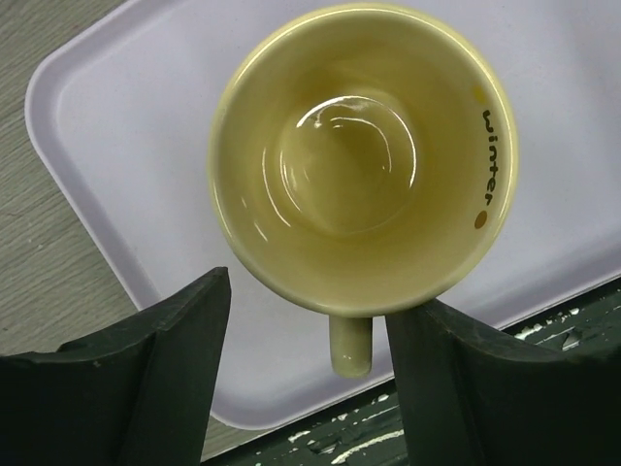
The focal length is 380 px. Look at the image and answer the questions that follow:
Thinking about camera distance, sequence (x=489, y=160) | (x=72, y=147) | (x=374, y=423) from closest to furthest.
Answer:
(x=489, y=160) < (x=72, y=147) < (x=374, y=423)

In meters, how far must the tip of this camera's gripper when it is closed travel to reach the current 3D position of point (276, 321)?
0.069

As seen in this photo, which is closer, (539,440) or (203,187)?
(539,440)

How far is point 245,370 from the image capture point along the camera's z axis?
21.6 cm

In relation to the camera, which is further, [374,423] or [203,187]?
[374,423]

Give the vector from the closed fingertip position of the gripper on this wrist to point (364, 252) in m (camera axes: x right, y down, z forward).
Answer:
(0.022, -0.010, -0.012)

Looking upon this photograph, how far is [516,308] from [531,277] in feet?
0.058

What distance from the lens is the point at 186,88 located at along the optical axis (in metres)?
0.188

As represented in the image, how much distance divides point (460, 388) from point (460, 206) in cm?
5.8

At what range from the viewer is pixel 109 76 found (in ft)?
0.620

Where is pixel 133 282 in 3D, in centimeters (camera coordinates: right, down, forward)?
(-9.6, 2.6, 20.5)

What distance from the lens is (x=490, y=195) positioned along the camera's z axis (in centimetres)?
10.2

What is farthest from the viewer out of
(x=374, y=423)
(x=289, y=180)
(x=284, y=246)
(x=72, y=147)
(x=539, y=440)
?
(x=374, y=423)

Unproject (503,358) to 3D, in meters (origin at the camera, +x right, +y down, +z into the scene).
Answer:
(0.032, 0.021, 0.064)

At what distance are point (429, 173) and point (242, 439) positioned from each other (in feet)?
0.626

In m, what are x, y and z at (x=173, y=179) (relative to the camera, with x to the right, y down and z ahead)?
(-0.072, -0.029, 0.197)

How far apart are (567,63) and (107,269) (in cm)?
25.7

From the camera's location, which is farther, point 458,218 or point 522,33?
point 522,33

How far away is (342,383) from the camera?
0.208m

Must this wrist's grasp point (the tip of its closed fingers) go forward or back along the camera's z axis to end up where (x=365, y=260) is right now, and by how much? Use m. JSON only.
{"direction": "back", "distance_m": 0.019}

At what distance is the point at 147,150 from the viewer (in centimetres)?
19.5

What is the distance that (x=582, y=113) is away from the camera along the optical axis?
0.585 ft

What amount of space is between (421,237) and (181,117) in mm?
135

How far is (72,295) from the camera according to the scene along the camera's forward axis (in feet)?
0.712

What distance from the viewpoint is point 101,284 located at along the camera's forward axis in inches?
8.45

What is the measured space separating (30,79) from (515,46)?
241 mm

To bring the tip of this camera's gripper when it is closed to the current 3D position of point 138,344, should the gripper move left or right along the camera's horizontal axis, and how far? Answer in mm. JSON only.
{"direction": "left", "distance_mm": 32}
